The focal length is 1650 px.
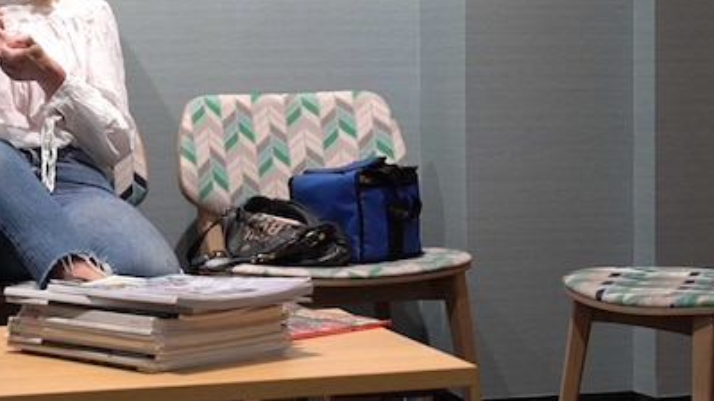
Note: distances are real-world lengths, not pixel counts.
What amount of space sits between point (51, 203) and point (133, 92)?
38.4 inches

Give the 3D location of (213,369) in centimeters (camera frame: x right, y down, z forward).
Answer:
(-16, 19, 184)

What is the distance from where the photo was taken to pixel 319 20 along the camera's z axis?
380 centimetres

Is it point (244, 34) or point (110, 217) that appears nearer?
point (110, 217)

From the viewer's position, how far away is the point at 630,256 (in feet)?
12.2

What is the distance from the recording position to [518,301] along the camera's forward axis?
3.66 meters

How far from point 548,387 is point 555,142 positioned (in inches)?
21.4

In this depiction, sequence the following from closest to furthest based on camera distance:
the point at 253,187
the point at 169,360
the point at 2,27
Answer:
the point at 169,360 → the point at 2,27 → the point at 253,187

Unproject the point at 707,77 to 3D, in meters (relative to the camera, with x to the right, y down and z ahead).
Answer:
(0.78, -0.27, 3.67)

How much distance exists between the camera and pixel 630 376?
3733 millimetres

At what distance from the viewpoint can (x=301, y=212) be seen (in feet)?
10.5

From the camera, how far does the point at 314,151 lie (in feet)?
11.7

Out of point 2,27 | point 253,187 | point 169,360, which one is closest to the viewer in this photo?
point 169,360

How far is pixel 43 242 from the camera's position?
8.83 ft

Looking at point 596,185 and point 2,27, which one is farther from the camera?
point 596,185

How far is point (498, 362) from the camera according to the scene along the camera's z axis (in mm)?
3661

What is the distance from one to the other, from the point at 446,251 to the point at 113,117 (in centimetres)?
74

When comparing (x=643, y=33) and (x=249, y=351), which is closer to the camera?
(x=249, y=351)

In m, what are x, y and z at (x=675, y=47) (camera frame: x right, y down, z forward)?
(0.70, -0.34, 3.64)

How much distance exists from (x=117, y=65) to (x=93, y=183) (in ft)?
0.96

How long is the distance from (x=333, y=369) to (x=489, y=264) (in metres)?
1.84

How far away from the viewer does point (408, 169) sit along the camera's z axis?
130 inches

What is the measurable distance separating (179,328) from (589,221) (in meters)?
2.00
